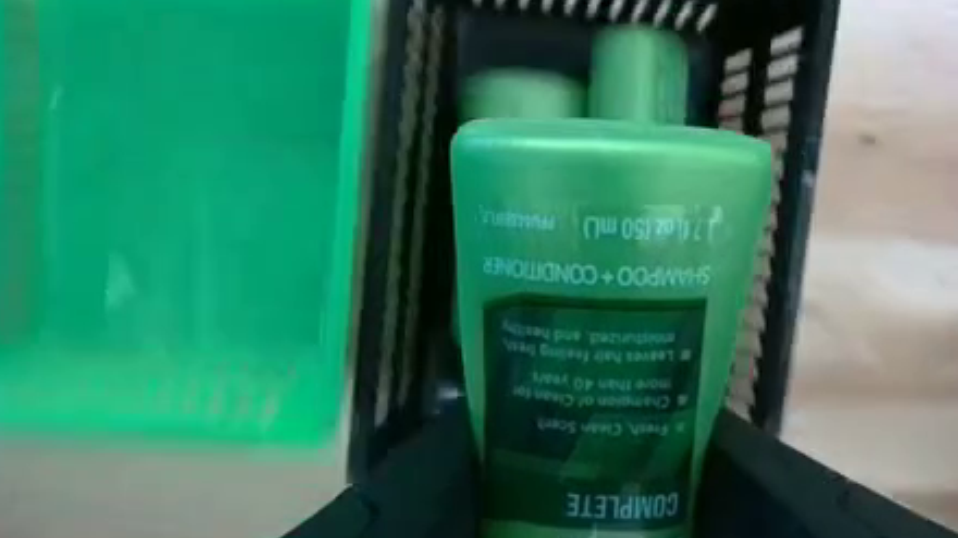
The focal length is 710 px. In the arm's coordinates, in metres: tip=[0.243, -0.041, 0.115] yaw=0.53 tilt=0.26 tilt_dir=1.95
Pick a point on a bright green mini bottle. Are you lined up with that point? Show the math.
Bright green mini bottle: pixel (591, 364)
Where the gripper would land: (591, 437)
Error right in the image ~ -0.004 m
Error up in the image ~ 0.016 m
Image right, in the arm's axes = (cos(yaw), sin(yaw)) = (cos(0.53), sin(0.53)) = (0.863, 0.506)
Image up, in the arm's axes = (-sin(yaw), cos(yaw)) = (-0.506, 0.863)
Move = error right * image right + error up * image up = -0.004 * (0.863, 0.506) + 0.016 * (-0.506, 0.863) = (-0.012, 0.012) m
Target = tip + move = (0.243, -0.041) + (-0.012, 0.012) = (0.231, -0.029) m
Distance to move = sqrt((-0.012)**2 + 0.012**2) = 0.017 m
Lined up (within 0.02 m)? 0.017 < 0.02, so yes
